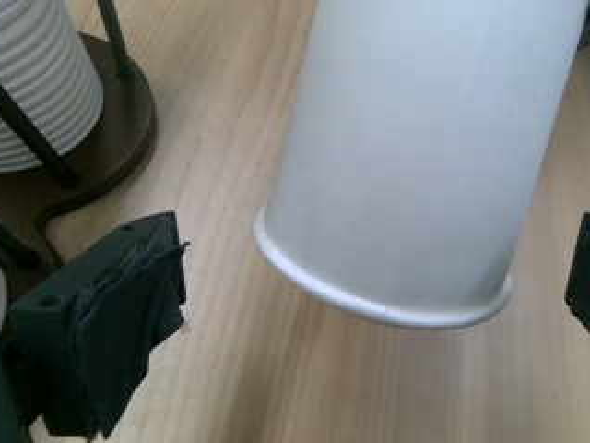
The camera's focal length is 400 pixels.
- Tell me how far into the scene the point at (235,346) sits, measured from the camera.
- approx. 16.9 centimeters
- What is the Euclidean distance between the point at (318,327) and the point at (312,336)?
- approx. 0.5 centimeters
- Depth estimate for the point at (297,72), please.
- approx. 24.2 centimeters
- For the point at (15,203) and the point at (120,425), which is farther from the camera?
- the point at (15,203)
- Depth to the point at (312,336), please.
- approx. 17.3 centimeters
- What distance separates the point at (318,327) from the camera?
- approx. 17.5 centimeters
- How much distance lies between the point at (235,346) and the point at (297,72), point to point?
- approx. 16.1 centimeters
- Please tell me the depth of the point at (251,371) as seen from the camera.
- approx. 16.5 centimeters
